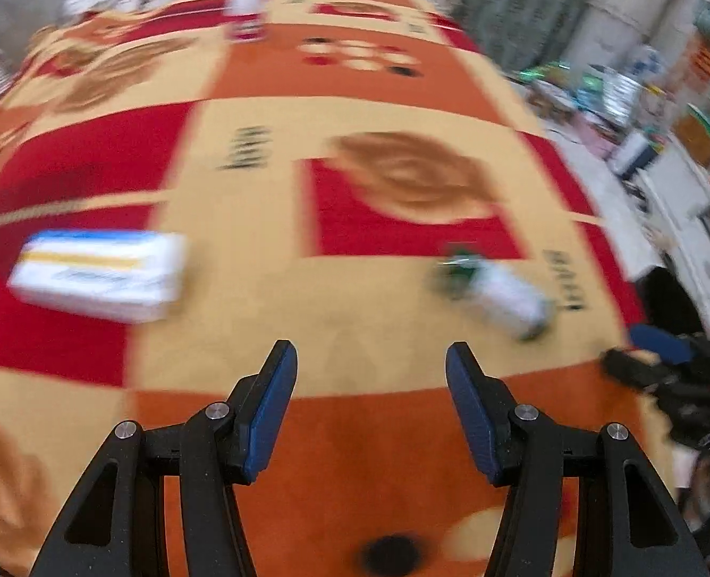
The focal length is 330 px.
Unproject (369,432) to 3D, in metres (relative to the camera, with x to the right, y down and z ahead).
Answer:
(0.006, 0.070, 0.148)

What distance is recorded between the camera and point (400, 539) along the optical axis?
0.12 m

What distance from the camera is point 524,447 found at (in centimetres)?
6.6

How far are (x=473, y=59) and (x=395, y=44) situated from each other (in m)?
0.14

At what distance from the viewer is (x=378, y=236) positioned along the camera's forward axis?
204 millimetres

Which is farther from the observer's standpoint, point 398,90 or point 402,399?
point 398,90

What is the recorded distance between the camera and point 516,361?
0.18 meters

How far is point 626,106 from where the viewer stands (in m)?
1.19

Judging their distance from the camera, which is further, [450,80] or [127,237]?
[450,80]

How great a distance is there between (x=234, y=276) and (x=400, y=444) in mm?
125

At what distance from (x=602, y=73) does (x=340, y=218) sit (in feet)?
6.99

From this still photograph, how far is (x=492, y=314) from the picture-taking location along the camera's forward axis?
0.588 feet

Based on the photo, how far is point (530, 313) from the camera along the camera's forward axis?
169mm

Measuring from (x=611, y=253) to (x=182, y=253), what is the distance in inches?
14.02

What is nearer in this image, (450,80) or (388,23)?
(450,80)

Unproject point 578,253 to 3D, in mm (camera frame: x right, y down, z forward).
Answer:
(190, -27, 232)

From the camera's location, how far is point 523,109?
350mm

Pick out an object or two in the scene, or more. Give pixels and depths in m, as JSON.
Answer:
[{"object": "patterned blanket", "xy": [269, 147], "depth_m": 0.229}]
